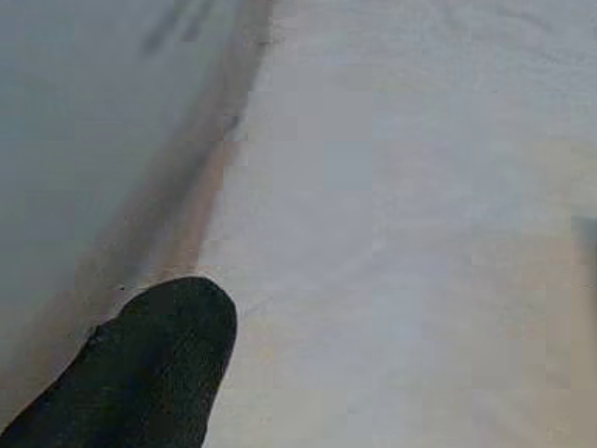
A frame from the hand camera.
- Can you tell me whether point (431, 298) or point (338, 78) is closer to the camera?
- point (431, 298)
- Find the distance between point (512, 205) and the camera. In cm, please.
- 45.7 cm
- Tell me the distance from the viewpoint to point (154, 369). In cm, please.
- 7.5 cm
- How much distance separates the camera from point (172, 8) (cm)?
- 53.3 cm
- Taking depth into account, what's the distance between point (431, 298) and point (196, 341) (cm)?
- 31.9 cm
- camera to point (256, 50) distance pls
In cm, please.
- 73.6 cm
- How far off is point (196, 341) from whoever took this picture (cm)?
- 8.8 cm
- Work out how far point (512, 205) is from point (338, 78). In cm, please.
- 28.9 cm
